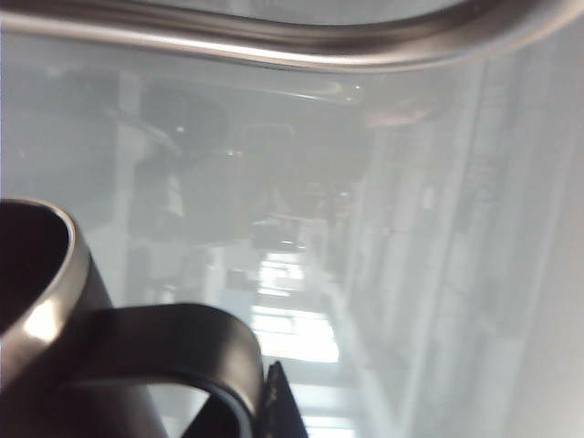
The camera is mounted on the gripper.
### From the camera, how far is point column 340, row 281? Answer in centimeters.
I'd estimate 33.2 cm.

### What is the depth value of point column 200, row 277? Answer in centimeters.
Its depth is about 31.8 cm.

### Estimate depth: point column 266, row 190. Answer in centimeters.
Maybe 30.6 cm.

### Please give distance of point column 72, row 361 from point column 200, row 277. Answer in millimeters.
Close to 245 mm.

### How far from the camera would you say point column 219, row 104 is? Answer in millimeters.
291 mm from the camera.

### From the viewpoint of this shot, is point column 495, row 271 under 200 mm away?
No

